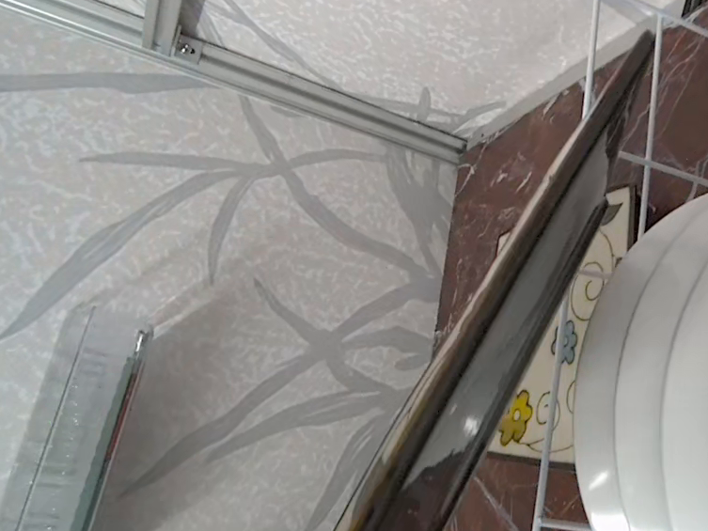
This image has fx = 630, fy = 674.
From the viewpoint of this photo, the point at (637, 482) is 216 mm away.
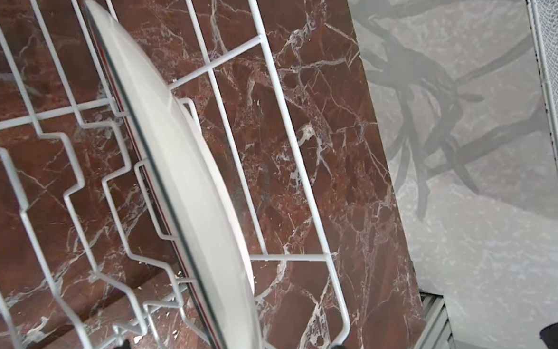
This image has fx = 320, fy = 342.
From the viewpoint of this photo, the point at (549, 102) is 381 mm away.
